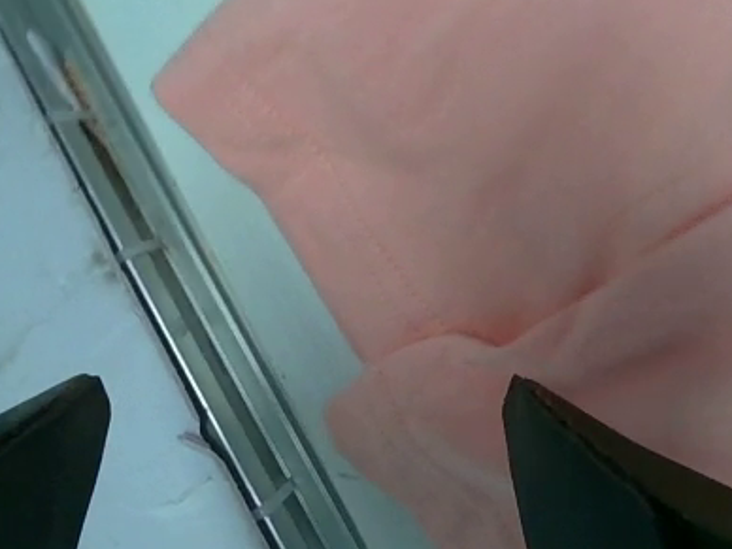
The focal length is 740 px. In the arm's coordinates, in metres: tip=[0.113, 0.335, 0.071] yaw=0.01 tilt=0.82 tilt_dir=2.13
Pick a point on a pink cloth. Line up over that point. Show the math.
Pink cloth: pixel (582, 116)
Where the gripper would land: (408, 339)
Offset right in the image ≈ 0.040 m
Offset up in the image ≈ 0.056 m
Image right, in the arm's axes = (cos(yaw), sin(yaw)) = (cos(0.01), sin(0.01)) = (1.000, 0.010)
Image up, in the arm's axes = (-sin(yaw), cos(yaw)) = (-0.010, 1.000)
Move = offset right · image right + offset up · image up = 0.040 · (1.000, 0.010) + 0.056 · (-0.010, 1.000) = (0.039, 0.056) m
Goal = tip + move = (0.113, 0.335) + (0.039, 0.056) = (0.152, 0.391) m
Distance to move = √(0.039² + 0.056²) = 0.068 m
Lined up before moving (within 0.02 m)? 0.068 ≥ 0.02, so no
